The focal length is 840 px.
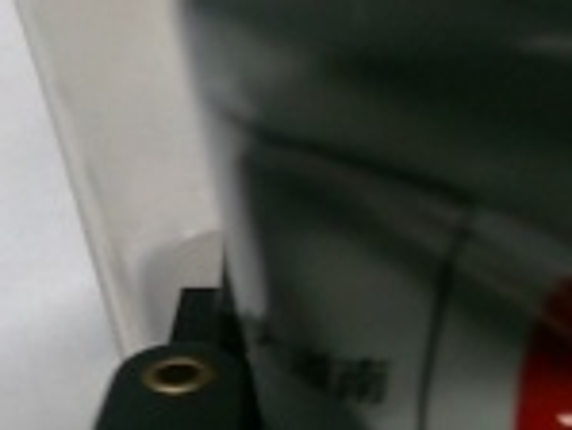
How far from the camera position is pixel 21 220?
0.21 m

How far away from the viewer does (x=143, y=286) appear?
19.6 centimetres

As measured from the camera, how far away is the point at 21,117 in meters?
0.23

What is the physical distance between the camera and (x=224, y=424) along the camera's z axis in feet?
0.24

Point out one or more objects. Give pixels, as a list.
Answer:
- packet (466, 124)

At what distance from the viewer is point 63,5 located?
0.12 m

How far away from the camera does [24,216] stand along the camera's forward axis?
0.21m
